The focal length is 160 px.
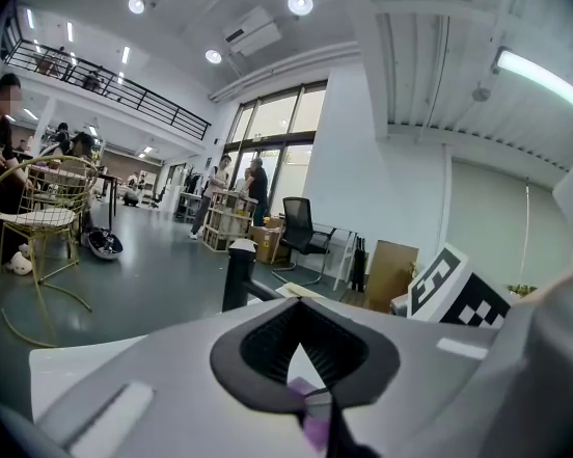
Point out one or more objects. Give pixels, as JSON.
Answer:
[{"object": "long tube lamp", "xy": [537, 75]}]

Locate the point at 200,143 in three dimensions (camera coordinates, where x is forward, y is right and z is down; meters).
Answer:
(4.660, -3.008, -2.905)

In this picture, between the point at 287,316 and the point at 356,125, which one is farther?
the point at 356,125

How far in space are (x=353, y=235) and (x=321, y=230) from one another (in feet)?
1.74

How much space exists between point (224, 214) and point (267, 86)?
428.3 cm

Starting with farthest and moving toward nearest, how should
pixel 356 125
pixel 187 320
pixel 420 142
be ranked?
pixel 356 125 > pixel 420 142 > pixel 187 320

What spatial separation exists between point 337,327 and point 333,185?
2645 millimetres

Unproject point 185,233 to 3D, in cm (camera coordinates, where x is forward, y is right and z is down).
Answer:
(274.5, -193.6, 9.6)

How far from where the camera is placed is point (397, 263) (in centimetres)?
188.7

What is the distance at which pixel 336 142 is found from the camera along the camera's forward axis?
247.9 cm

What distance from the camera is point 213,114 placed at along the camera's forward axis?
4.79m

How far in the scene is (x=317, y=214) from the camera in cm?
260.5

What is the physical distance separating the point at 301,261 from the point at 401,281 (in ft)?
5.00

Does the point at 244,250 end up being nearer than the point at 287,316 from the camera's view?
No

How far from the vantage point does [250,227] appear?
2445mm

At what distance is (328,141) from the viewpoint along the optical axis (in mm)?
2558

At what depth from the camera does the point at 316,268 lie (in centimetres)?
238.4

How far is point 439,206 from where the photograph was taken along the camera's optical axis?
5.387 feet
